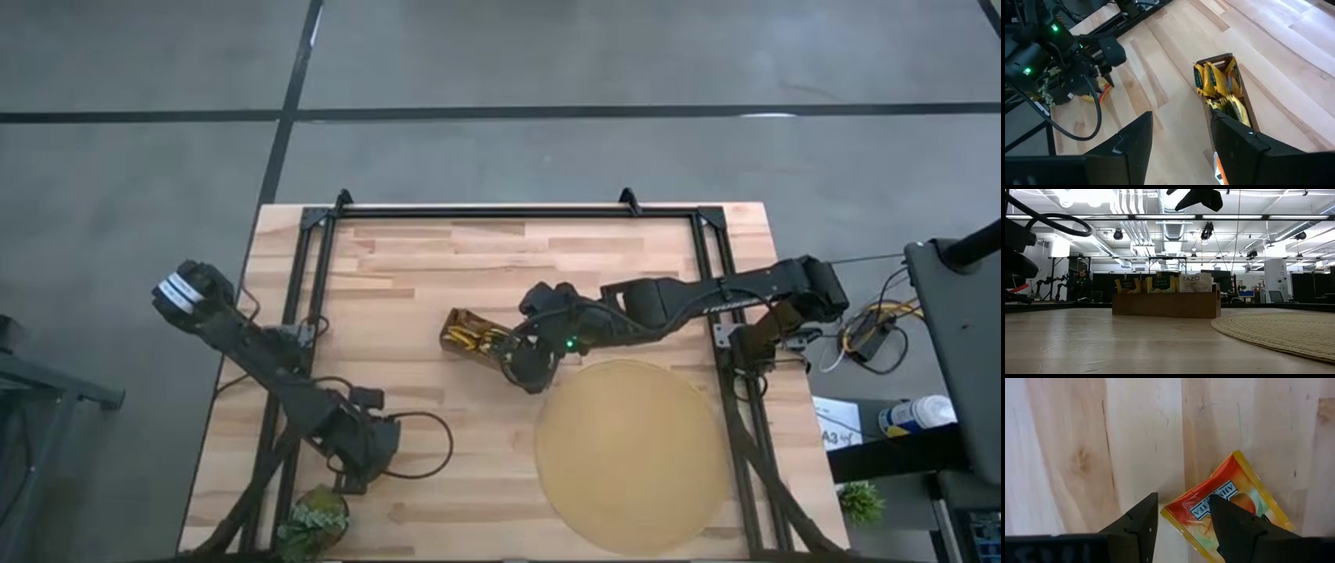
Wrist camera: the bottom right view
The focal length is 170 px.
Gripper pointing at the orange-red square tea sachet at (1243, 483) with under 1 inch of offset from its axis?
no
